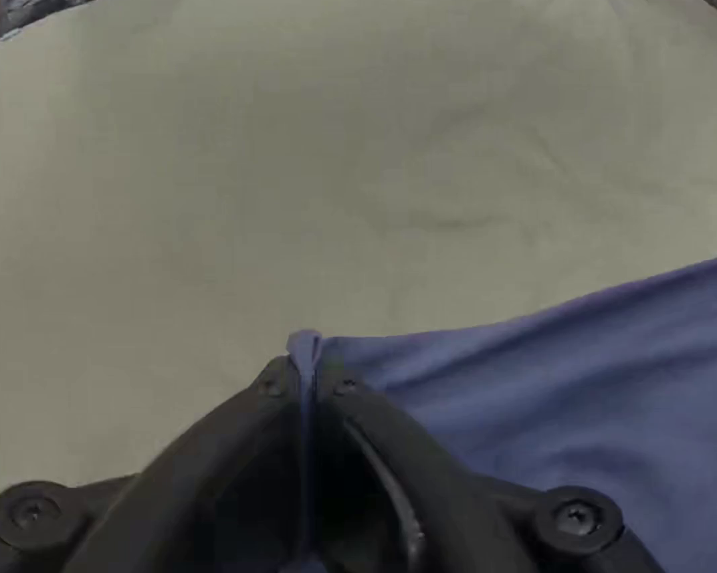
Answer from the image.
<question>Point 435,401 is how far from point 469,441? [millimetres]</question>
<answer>22 millimetres</answer>
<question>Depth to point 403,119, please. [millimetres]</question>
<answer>253 millimetres</answer>
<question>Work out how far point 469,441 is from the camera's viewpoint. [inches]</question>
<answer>5.7 inches</answer>
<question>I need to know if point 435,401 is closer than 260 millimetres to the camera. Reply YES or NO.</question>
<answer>YES</answer>
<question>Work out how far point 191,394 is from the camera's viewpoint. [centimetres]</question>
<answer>16.0 centimetres</answer>
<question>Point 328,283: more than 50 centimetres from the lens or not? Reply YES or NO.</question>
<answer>NO</answer>
